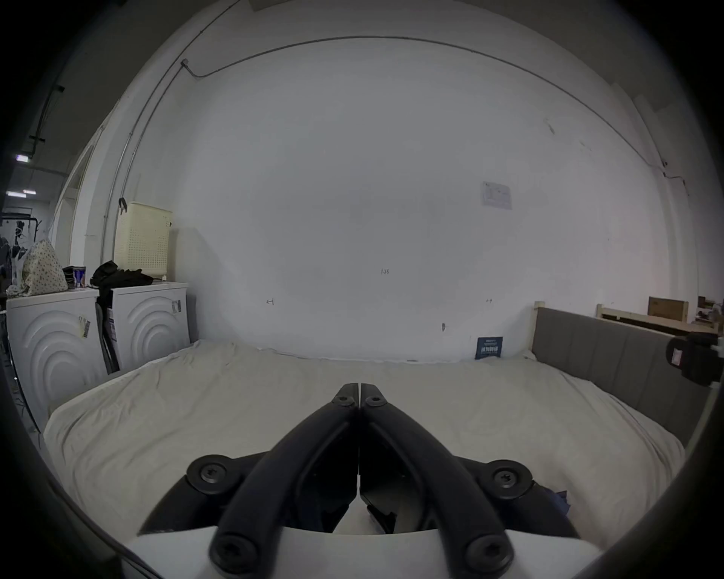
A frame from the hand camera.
<question>how much farther is the spot at 499,361 compared to the spot at 459,412</question>
<answer>About 412 millimeters</answer>
<question>I'm checking: the spot at 312,207 further than 3000 millimeters from the camera? Answer yes or no.</question>
<answer>No</answer>
<question>Give me the range from the camera to the spot at 526,304.</question>
<answer>About 1078 millimeters</answer>
<question>What's the distance from my viewpoint to the spot at 379,279?</question>
<answer>About 1122 millimeters</answer>
<question>What's the depth to the spot at 441,196?</question>
<answer>About 1079 millimeters</answer>
<question>Need depth of the spot at 546,287 from the camera.</question>
<answer>About 1061 millimeters</answer>
